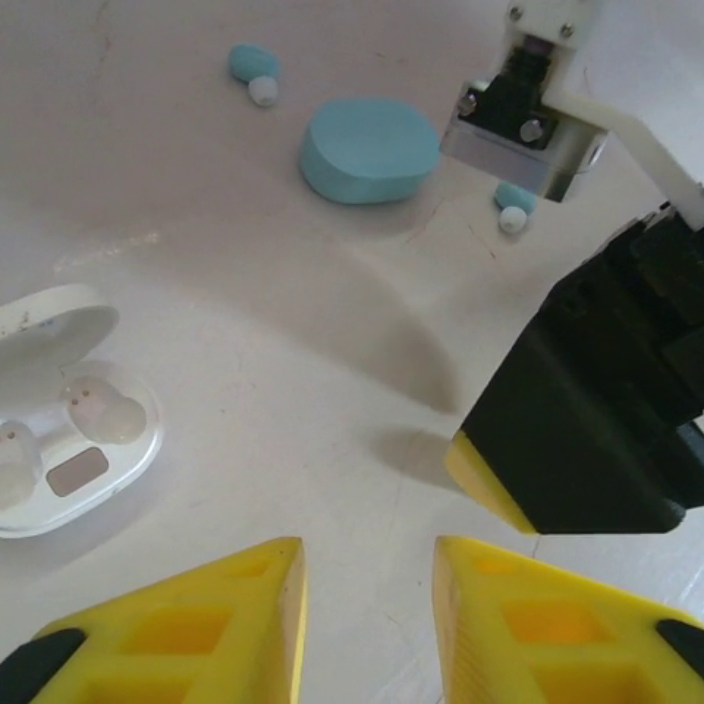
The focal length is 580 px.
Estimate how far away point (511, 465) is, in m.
0.154
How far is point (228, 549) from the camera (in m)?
0.186
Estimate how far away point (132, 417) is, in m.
0.170
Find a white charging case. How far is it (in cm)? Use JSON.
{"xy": [30, 426], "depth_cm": 16.2}
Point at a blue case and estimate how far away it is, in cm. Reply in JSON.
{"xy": [371, 147], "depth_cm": 23.5}
